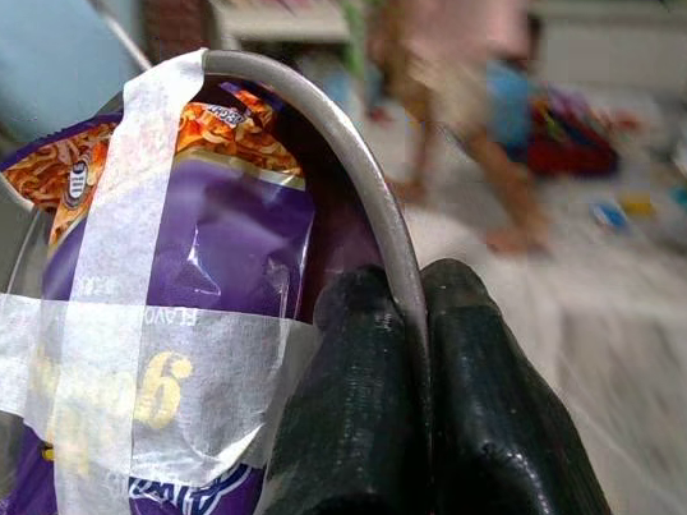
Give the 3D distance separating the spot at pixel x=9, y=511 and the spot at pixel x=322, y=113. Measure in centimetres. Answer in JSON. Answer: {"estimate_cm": 13.5}
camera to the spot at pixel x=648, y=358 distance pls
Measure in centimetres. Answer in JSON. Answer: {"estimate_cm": 100.0}
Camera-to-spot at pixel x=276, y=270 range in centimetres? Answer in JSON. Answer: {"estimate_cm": 11.2}
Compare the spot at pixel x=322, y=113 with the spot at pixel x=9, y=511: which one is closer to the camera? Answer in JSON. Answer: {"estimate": "spot at pixel x=322, y=113"}
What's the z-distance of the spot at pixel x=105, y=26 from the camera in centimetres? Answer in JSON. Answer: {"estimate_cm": 90.3}
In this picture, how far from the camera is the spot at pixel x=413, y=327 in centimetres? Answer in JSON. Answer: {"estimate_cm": 8.0}
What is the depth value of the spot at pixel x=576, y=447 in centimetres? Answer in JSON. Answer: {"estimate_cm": 6.1}
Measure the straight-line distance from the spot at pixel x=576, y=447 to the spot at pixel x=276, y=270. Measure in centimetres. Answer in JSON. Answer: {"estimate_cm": 6.9}
